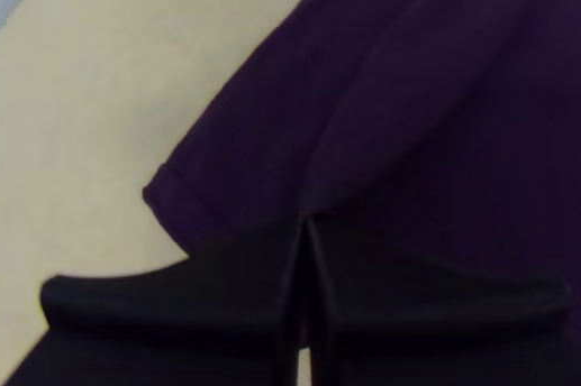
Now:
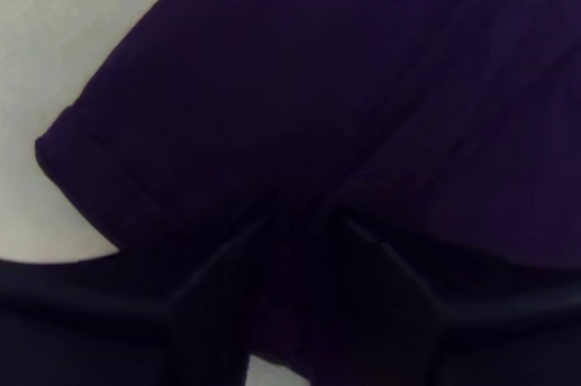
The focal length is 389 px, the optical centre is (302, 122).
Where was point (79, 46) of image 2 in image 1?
[178, 114]
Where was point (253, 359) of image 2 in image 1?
[302, 337]
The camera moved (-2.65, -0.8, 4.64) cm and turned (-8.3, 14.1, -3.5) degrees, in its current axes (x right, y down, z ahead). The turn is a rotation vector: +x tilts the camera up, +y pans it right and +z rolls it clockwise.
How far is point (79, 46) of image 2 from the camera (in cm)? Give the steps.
Match in image 1: (178, 114)
Lens distortion: too large to triangulate
Depth by eye ≈ 12.1 cm
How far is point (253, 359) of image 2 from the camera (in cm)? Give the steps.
Match in image 1: (302, 337)
Lens distortion: too large to triangulate
Depth by eye ≈ 10.8 cm
